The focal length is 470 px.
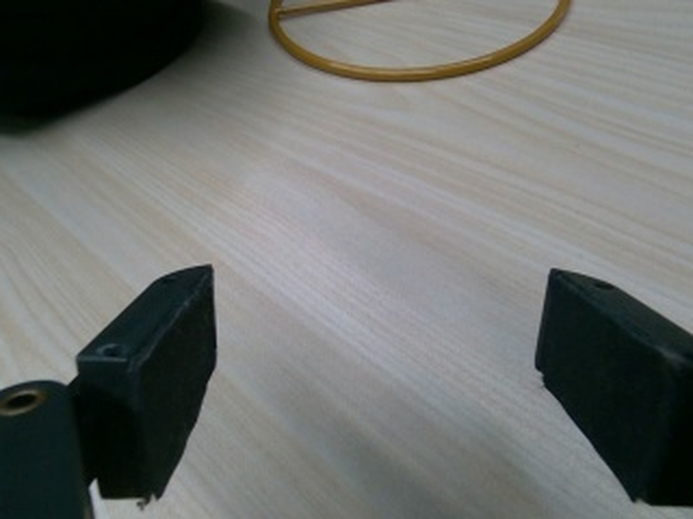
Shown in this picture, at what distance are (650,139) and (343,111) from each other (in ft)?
0.39

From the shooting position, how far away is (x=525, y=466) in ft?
0.39

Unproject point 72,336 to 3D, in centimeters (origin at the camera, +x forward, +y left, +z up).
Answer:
(15.4, 9.2, -2.6)

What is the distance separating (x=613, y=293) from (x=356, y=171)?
114 millimetres

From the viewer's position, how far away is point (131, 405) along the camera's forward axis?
62 mm

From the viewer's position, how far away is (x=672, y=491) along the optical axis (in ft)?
0.23

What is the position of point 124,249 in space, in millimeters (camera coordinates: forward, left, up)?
(173, 83, 4)

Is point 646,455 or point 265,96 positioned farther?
point 265,96

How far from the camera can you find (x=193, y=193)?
186 millimetres

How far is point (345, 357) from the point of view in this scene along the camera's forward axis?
0.458 feet

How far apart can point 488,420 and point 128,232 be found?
5.62 inches

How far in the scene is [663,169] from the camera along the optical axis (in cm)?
16.6

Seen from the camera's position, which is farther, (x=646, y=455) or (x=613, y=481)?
(x=613, y=481)

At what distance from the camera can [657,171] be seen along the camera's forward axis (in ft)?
0.55

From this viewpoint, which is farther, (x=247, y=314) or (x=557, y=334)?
(x=247, y=314)

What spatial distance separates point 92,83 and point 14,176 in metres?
0.06

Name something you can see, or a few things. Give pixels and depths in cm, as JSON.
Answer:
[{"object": "cap", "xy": [24, 50], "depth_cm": 20.0}]

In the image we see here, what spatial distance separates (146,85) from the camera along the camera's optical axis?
234mm
